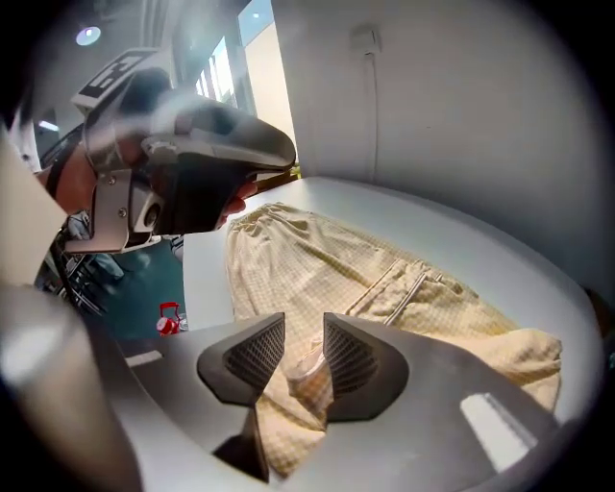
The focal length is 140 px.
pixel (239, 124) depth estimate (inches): 2.8
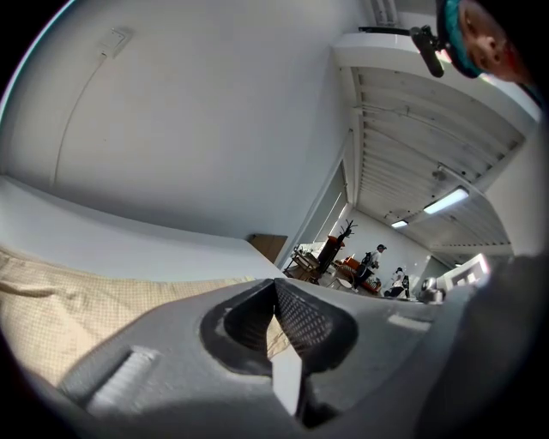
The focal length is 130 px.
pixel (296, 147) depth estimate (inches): 34.8
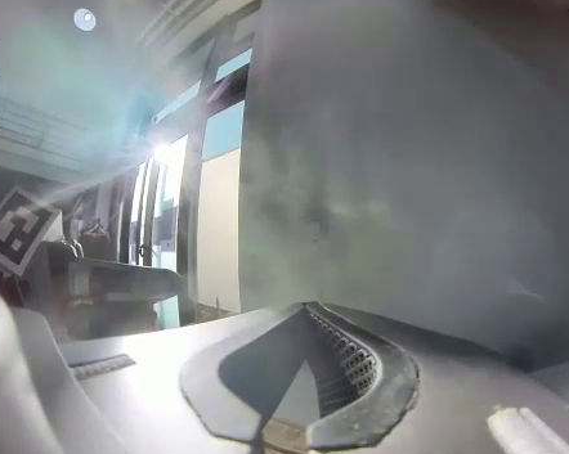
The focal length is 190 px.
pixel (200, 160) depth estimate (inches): 68.0
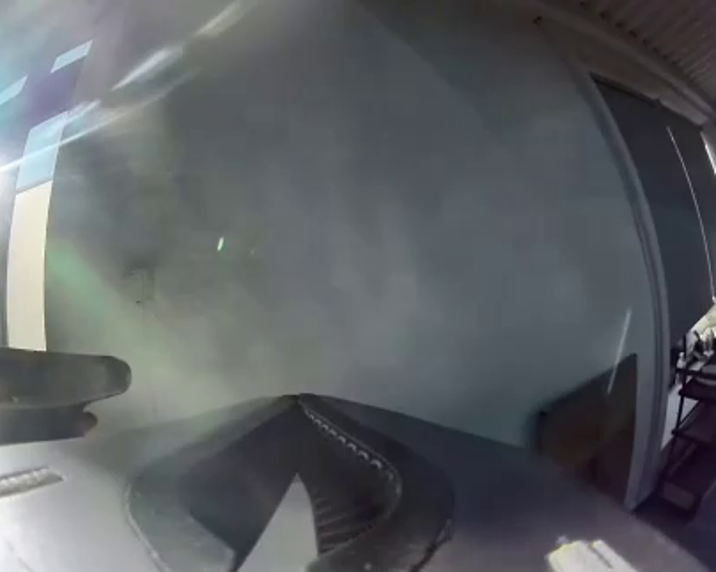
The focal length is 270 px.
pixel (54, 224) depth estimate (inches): 19.9
